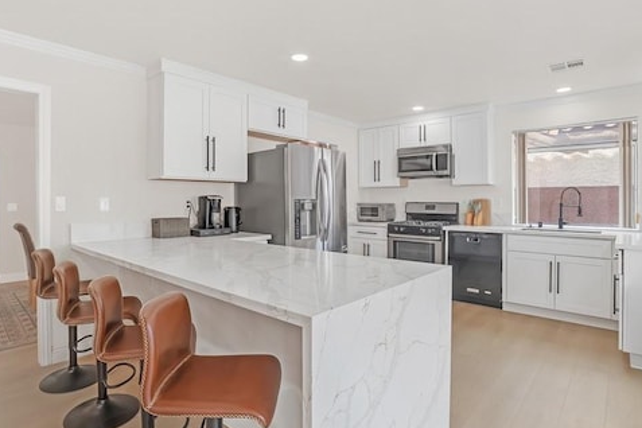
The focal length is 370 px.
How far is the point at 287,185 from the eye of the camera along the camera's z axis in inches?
137

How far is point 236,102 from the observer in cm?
358

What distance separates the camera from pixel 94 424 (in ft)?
6.34

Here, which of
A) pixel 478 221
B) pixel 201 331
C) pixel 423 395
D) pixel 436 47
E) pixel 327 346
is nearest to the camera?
pixel 327 346

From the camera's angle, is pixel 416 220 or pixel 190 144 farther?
pixel 416 220

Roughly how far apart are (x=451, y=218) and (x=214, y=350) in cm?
387

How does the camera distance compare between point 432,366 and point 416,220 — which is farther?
point 416,220

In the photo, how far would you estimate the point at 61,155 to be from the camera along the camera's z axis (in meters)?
2.67

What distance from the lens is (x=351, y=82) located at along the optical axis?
3712 mm

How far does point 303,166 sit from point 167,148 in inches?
50.0

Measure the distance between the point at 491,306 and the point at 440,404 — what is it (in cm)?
284

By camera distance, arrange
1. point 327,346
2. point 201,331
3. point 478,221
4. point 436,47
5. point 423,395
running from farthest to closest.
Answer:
point 478,221 > point 436,47 > point 201,331 > point 423,395 > point 327,346

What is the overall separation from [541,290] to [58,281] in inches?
167

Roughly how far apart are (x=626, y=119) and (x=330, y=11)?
3523mm

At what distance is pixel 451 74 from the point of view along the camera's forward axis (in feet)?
11.7

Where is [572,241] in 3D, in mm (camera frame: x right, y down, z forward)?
(2404, 263, 3834)

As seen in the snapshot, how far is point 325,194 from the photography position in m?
3.90

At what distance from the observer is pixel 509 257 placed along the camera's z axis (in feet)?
13.7

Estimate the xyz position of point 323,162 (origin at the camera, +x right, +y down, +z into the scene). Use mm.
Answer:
(8, -542, 3877)

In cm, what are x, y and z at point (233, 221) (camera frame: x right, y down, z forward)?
(-90, 7, 369)

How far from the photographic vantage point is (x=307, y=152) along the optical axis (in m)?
3.65

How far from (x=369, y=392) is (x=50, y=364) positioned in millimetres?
2610

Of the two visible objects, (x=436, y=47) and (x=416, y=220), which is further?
(x=416, y=220)
